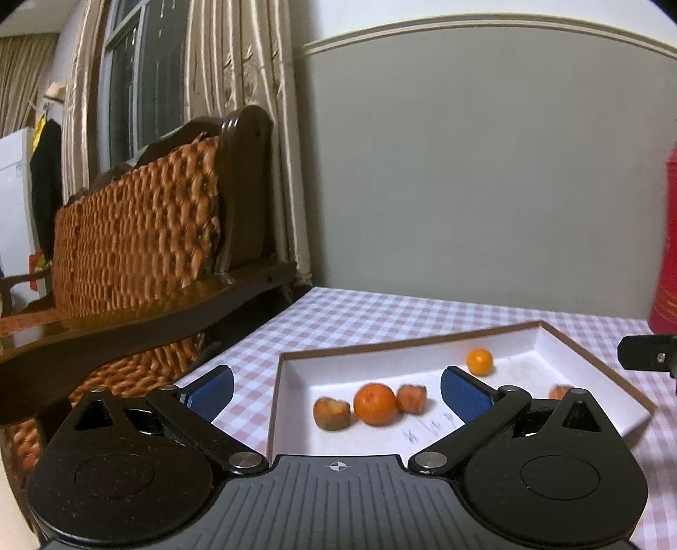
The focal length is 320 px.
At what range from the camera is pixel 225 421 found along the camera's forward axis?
0.285 metres

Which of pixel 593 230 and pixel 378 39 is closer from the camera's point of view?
pixel 593 230

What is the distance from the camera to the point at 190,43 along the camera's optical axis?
57.1 cm

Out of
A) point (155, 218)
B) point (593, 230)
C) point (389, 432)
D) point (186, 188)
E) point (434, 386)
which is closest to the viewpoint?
point (389, 432)

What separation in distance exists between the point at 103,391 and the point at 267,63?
70.8cm

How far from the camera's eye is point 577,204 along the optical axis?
421 millimetres

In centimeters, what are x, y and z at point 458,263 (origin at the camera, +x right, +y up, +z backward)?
(22.6, 5.3, -56.6)

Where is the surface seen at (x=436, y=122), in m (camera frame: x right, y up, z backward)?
(0.181, 0.311, -0.501)

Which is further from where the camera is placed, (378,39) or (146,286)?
(146,286)

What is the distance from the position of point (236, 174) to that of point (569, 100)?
634mm

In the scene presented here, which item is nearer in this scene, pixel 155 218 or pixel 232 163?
pixel 232 163

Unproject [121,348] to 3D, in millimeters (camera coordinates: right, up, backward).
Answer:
(-259, -67, -310)

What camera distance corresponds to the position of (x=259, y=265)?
595 mm

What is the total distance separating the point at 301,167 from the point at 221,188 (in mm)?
194

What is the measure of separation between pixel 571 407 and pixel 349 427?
22.8 centimetres

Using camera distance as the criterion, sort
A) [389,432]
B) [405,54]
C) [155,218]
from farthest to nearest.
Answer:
1. [155,218]
2. [405,54]
3. [389,432]

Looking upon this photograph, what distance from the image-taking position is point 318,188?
657 millimetres

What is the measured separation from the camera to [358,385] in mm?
333

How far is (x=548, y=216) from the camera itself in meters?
0.457

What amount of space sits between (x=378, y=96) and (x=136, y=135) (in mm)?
1156

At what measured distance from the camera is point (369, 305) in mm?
554

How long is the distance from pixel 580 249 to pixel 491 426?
55.0 cm

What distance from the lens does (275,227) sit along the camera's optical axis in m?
0.654
